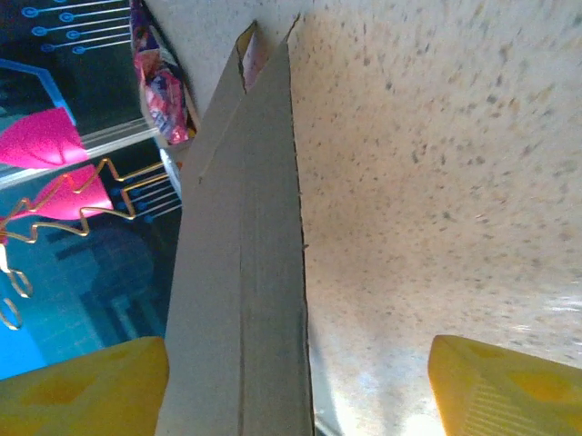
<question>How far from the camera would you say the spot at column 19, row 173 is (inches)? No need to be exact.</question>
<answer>30 inches</answer>
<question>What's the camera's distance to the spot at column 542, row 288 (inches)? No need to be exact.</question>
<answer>6 inches</answer>
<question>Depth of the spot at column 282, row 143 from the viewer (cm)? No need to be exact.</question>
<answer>14 centimetres</answer>
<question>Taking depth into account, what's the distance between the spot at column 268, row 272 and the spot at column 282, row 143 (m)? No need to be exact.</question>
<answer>0.05 metres</answer>
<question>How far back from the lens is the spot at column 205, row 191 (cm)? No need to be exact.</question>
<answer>23 centimetres</answer>
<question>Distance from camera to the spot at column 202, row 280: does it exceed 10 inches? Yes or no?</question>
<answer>no</answer>
